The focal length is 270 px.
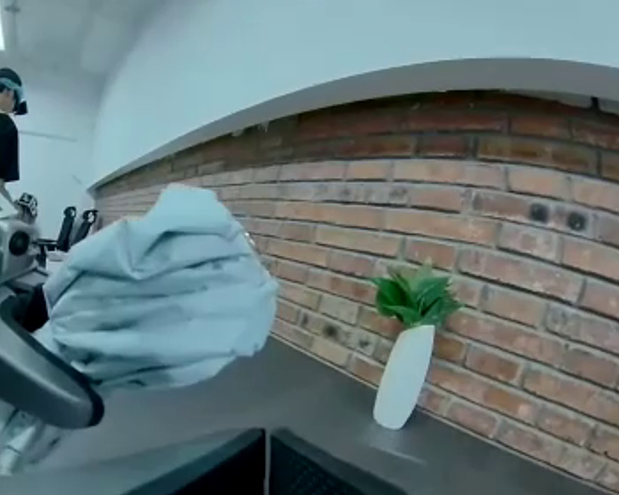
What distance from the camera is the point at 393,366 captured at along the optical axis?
17.26 inches

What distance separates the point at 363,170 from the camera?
26.03 inches

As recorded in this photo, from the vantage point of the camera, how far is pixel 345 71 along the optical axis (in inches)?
21.56

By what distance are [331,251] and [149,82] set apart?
167.8 centimetres

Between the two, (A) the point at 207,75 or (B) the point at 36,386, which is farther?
(A) the point at 207,75

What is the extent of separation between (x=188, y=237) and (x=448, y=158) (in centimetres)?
58.4

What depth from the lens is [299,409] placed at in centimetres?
43.4

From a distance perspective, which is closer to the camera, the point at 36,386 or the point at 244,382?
the point at 36,386

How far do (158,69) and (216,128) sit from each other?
973mm

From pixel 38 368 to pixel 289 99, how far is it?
29.41 inches

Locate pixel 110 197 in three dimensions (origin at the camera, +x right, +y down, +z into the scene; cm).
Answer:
(-199.6, -60.0, 231.7)

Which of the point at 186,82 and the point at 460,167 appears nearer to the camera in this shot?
the point at 460,167

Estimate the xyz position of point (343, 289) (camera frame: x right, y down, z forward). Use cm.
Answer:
(8.6, 10.1, 65.6)

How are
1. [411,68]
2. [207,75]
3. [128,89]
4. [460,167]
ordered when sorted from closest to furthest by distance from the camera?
[411,68], [460,167], [207,75], [128,89]

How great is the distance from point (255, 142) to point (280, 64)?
297 millimetres

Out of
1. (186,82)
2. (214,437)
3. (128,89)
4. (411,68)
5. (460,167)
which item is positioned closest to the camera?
(214,437)

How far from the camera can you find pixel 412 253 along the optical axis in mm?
568

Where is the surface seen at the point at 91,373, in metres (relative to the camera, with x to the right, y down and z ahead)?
(-0.112, 0.061, 0.099)

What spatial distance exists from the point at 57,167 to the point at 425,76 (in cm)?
416.3

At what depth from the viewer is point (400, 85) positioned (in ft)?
1.76

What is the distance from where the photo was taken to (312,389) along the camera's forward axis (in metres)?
0.51

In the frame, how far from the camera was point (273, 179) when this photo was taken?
84.8cm

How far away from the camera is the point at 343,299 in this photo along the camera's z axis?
0.65 m
